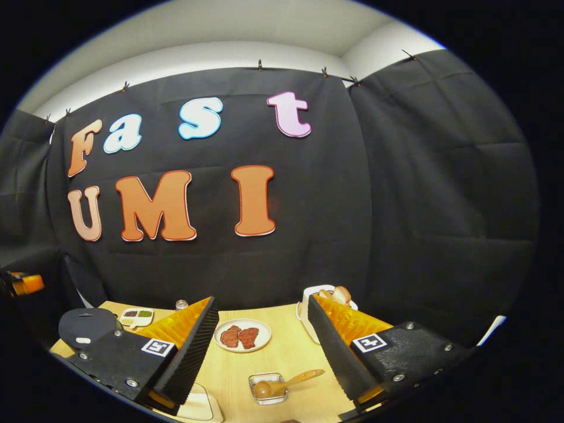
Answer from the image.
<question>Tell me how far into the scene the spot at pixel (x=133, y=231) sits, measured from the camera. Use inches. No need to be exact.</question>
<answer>~23 in.</answer>
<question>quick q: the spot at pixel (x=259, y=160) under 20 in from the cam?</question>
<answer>No.</answer>
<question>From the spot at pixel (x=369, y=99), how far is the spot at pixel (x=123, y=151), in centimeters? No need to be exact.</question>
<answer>~119 cm.</answer>
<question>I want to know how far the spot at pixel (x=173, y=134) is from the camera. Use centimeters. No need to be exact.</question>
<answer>~61 cm.</answer>
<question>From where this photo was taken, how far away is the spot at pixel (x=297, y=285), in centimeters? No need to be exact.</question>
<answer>~78 cm.</answer>
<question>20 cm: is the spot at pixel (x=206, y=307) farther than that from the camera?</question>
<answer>No.</answer>
